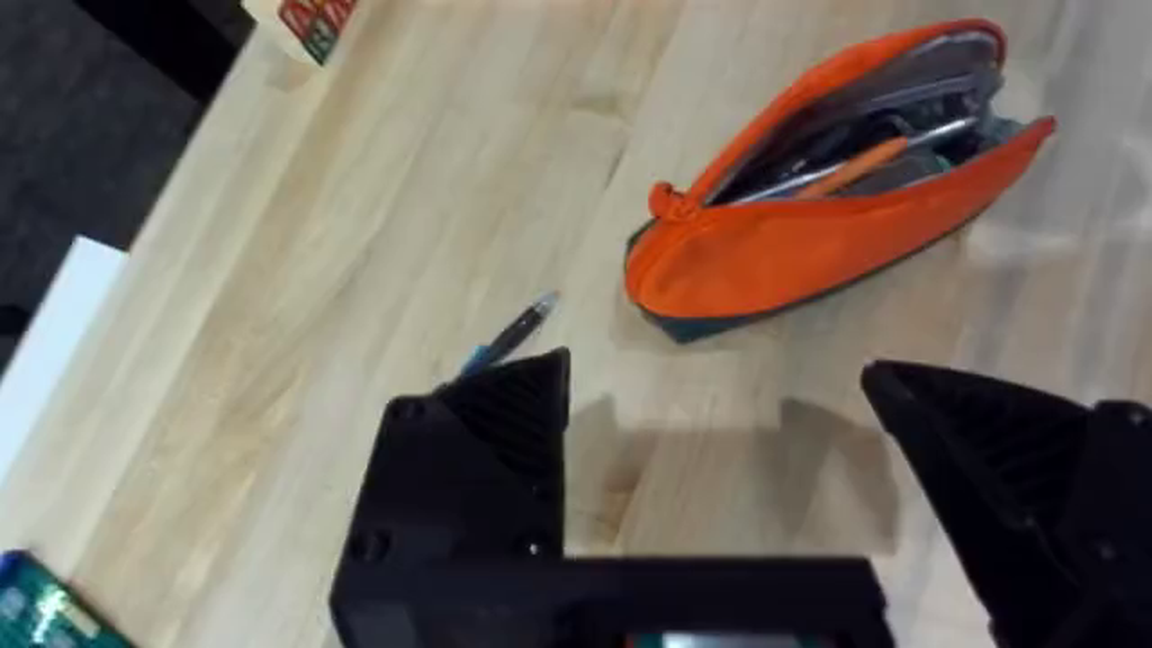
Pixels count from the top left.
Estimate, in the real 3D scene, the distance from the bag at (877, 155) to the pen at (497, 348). 24.4 centimetres
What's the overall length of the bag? 23.4 centimetres
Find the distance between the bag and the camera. 35.7 centimetres
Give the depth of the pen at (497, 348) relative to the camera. 41.2 centimetres
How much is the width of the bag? 10.6 centimetres
